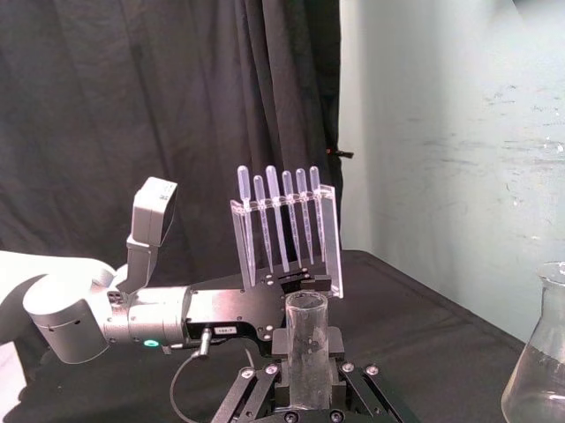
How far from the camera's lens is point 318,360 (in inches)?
5.65

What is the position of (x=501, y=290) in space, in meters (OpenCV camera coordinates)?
(0.507, 0.172, 0.808)

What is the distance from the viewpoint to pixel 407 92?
100.6 cm

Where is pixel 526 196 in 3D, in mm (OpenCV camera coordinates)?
(489, -43, 699)

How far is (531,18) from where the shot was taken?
0.63 meters

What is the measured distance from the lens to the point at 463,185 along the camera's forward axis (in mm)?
862

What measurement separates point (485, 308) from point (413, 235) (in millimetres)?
313

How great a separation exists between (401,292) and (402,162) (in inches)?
23.99

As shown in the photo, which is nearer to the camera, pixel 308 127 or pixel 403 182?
pixel 308 127

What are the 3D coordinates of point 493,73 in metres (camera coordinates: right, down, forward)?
(0.435, -0.301, 0.719)

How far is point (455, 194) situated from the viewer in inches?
35.27

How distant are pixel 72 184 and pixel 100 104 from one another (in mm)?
287

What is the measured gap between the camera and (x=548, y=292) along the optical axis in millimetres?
283

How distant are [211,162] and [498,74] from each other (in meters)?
0.85

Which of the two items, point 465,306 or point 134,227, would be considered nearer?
point 134,227

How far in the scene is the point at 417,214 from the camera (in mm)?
1074

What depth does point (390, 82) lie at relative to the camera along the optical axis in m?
1.07

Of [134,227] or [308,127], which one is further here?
[308,127]

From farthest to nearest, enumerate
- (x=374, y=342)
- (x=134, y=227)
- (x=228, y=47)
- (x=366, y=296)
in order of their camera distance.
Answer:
(x=228, y=47)
(x=366, y=296)
(x=374, y=342)
(x=134, y=227)

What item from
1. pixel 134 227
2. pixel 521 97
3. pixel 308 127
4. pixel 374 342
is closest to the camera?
pixel 134 227

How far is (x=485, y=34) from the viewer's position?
72.1 cm

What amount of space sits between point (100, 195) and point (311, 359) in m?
1.24

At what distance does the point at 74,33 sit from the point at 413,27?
100.2 cm
